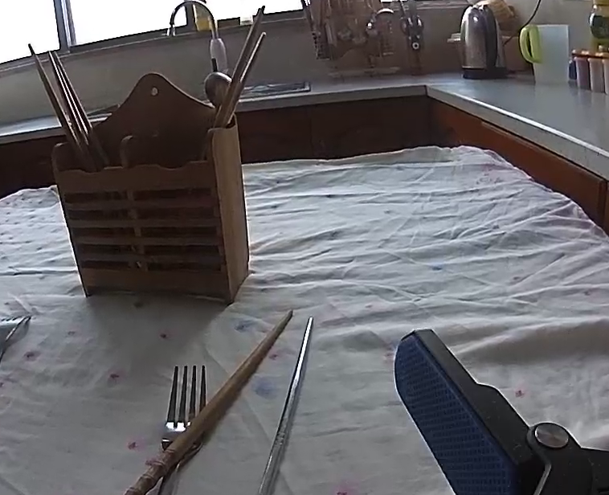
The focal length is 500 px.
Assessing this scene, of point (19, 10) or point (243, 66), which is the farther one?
point (19, 10)

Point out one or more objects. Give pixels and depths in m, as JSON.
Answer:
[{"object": "kettle", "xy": [482, 41], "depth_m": 1.352}, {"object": "metal chopstick", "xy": [277, 447], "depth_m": 0.242}, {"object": "wooden chopstick", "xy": [193, 427], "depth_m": 0.248}, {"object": "slatted wooden utensil holder", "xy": [157, 218], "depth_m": 0.378}]

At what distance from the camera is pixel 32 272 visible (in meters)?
0.462

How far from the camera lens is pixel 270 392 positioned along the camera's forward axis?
28.7cm

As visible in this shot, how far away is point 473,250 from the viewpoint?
43.9 cm

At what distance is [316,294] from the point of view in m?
0.397

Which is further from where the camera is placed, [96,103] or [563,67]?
[96,103]

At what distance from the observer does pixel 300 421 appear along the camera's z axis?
26.2cm

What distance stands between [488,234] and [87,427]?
383 mm

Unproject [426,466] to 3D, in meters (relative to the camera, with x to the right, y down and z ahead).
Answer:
(0.064, 0.107, 0.222)

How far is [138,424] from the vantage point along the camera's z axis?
261 mm

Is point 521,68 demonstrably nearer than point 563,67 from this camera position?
No

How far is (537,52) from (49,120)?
1.649 meters

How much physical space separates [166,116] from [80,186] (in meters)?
0.097

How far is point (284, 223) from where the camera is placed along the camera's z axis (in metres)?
0.548

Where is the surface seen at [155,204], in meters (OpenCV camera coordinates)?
(-0.116, -0.033, 0.372)

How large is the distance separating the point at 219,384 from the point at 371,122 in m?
1.228

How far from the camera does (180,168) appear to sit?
0.359 metres
